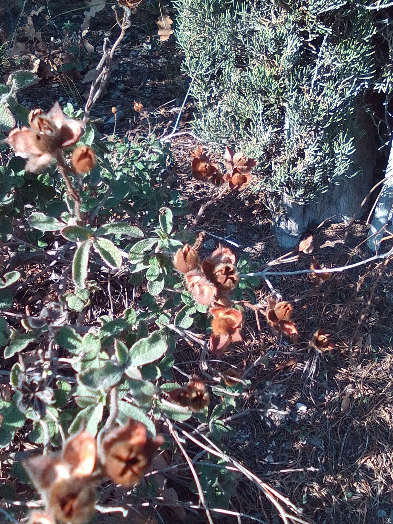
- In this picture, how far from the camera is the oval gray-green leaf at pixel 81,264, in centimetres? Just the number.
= 20.1
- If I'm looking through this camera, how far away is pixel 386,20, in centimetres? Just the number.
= 27.7
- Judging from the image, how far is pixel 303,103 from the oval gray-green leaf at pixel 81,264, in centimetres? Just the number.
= 16.5
